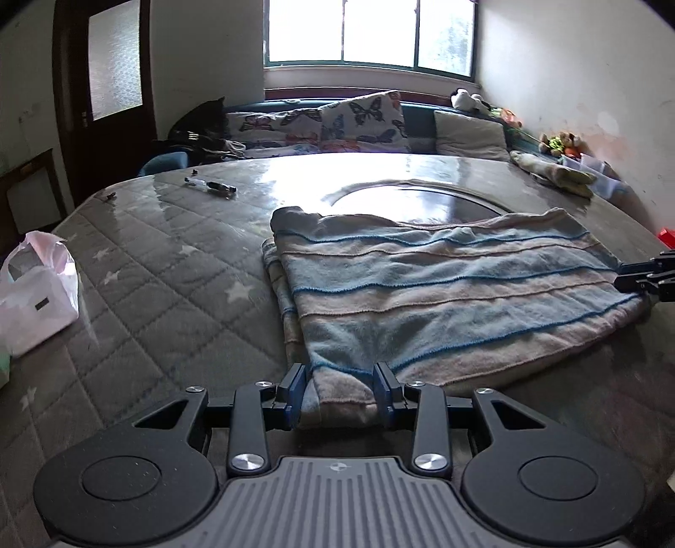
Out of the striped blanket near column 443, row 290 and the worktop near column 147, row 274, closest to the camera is the striped blanket.
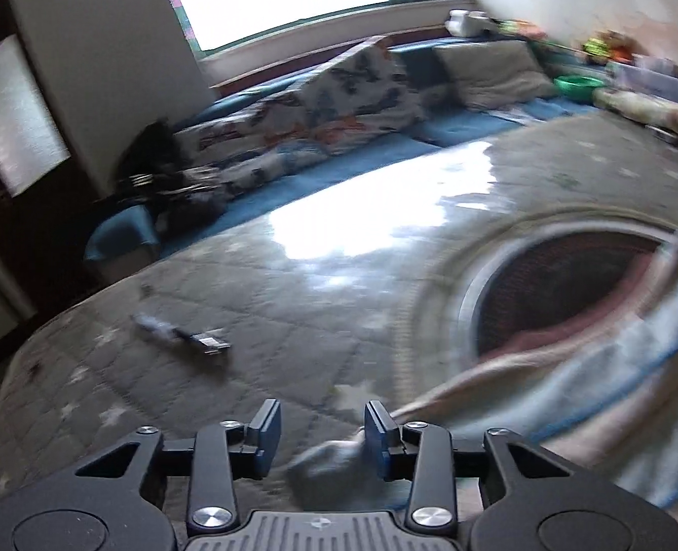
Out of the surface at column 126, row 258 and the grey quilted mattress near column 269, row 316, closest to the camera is the grey quilted mattress near column 269, row 316.
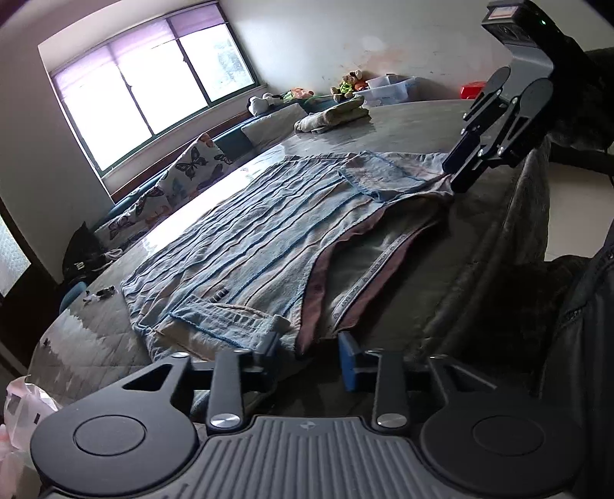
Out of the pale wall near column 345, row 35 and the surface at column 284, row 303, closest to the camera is the surface at column 284, row 303.
